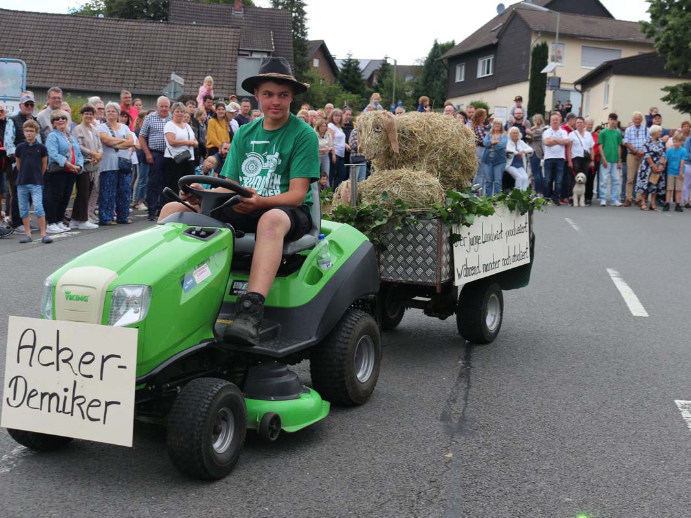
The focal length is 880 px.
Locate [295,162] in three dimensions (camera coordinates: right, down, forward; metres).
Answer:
(-0.29, -0.57, 5.14)

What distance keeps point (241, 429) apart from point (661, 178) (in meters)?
19.7

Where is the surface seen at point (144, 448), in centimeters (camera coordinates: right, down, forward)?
(-103, 97, 452)

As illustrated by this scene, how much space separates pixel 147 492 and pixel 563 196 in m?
19.7

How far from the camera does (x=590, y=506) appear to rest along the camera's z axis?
3942mm

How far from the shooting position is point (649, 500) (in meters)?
4.04

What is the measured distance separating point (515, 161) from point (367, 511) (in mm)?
15075

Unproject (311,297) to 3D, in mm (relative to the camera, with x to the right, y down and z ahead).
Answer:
(-191, 218, 4970)

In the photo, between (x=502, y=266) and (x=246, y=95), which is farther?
(x=246, y=95)

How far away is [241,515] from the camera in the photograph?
375 centimetres

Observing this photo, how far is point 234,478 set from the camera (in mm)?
4161

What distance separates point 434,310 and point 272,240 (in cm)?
277

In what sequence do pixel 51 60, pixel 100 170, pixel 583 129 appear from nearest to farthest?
1. pixel 100 170
2. pixel 583 129
3. pixel 51 60

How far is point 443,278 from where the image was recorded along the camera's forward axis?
6252 millimetres

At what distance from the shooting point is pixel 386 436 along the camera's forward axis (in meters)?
4.87

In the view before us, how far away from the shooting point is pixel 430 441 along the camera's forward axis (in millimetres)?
4805

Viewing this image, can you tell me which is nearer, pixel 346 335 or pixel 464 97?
pixel 346 335

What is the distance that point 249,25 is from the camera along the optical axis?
66.9 meters

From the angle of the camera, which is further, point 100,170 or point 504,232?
point 100,170

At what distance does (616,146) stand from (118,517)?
66.6 feet

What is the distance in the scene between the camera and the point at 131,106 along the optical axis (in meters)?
17.8

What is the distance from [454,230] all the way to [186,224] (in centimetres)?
244

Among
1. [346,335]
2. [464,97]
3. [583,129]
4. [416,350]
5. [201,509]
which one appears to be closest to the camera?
[201,509]
